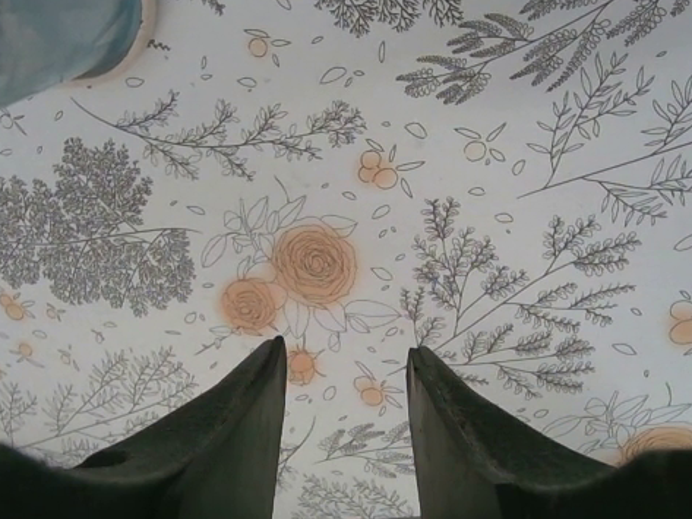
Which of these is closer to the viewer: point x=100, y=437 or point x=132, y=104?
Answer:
point x=132, y=104
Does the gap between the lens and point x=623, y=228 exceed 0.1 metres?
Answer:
yes
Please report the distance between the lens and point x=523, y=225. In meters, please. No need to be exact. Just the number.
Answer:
0.23
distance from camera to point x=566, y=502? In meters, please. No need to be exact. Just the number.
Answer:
0.05
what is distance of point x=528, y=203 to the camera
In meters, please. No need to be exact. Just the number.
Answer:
0.23
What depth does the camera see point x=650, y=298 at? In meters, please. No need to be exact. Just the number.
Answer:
0.23
